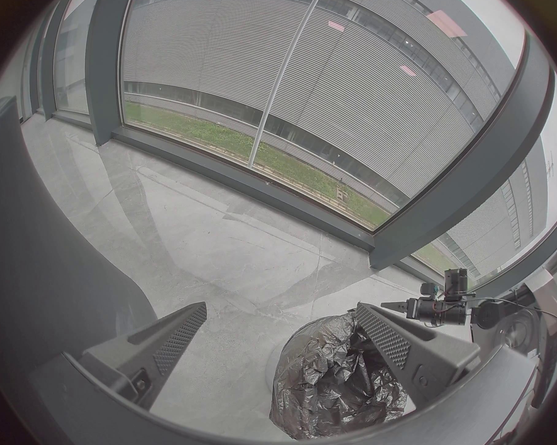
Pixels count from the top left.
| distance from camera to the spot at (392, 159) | 42.9 centimeters |
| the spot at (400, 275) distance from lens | 66.5 centimeters |
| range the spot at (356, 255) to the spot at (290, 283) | 34.3 centimeters |
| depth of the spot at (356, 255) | 62.9 centimeters |
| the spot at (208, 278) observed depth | 38.3 centimeters |
